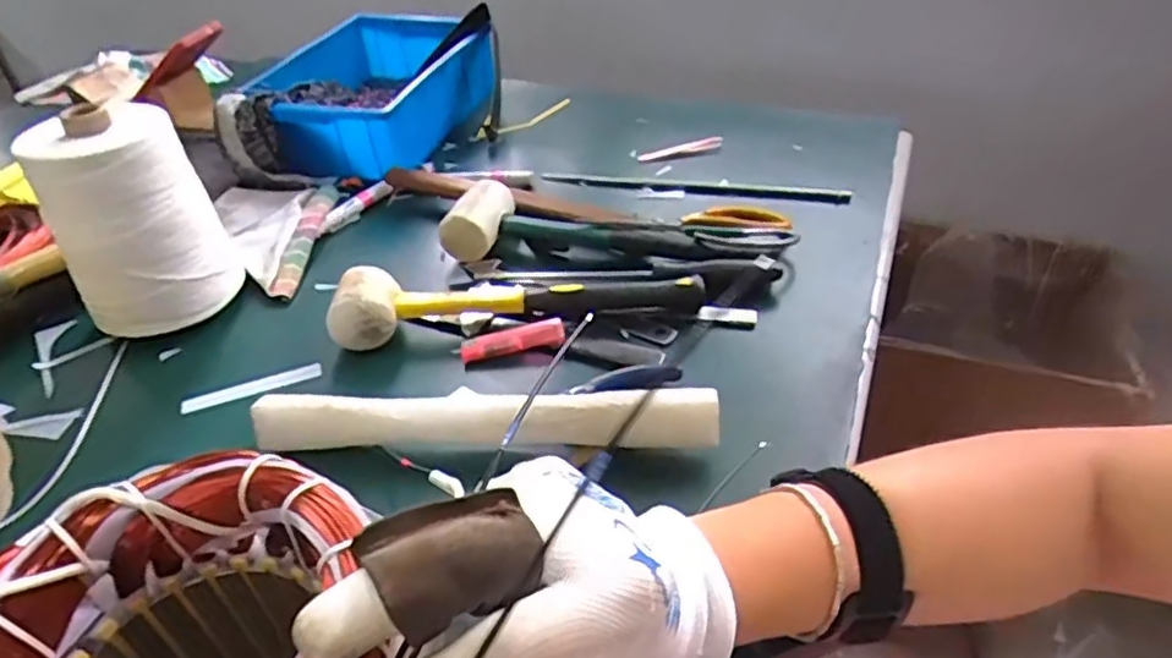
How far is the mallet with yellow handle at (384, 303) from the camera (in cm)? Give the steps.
Opposite edges: (328, 307), (699, 307)
True span ≈ 29.1 cm
Span in pixels = 699 - 328 = 371 px
Focal length ≈ 740 px
Distance = focal length · true span / span in pixels = 740 · 29.1 / 371 = 58.0 cm
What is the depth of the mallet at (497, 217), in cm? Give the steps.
Opposite edges: (438, 236), (790, 232)
True span ≈ 30.3 cm
Span in pixels = √((790 - 438)² + (236 - 232)²) = 352 px
Distance = focal length · true span / span in pixels = 740 · 30.3 / 352 = 63.7 cm
